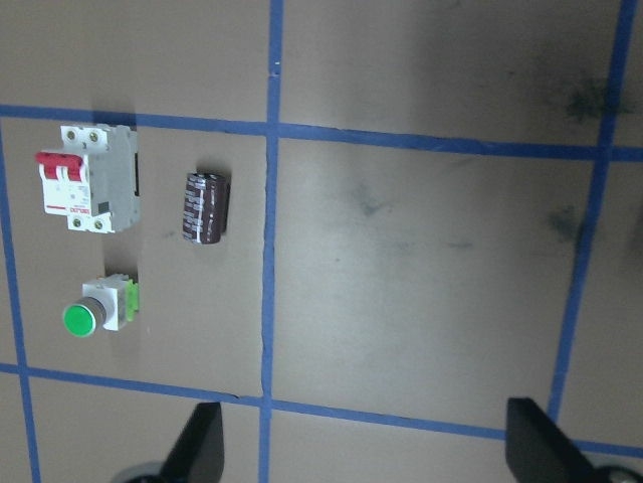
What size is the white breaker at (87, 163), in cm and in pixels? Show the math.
True size ≈ 7.6 cm
Opposite edges: (86, 126), (89, 231)
Apparent size = √((89 − 86)² + (231 − 126)²) = 105 px
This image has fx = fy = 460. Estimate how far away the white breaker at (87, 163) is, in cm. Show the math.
Depth = focal length × true size / apparent size = 460 × 7.6 / 105 = 33.3 cm
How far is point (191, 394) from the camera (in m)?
0.425
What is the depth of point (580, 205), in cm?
34.4
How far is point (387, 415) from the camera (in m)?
0.404
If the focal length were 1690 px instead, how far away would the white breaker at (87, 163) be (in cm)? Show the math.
Depth = focal length × true size / apparent size = 1690 × 7.6 / 105 = 122.3 cm
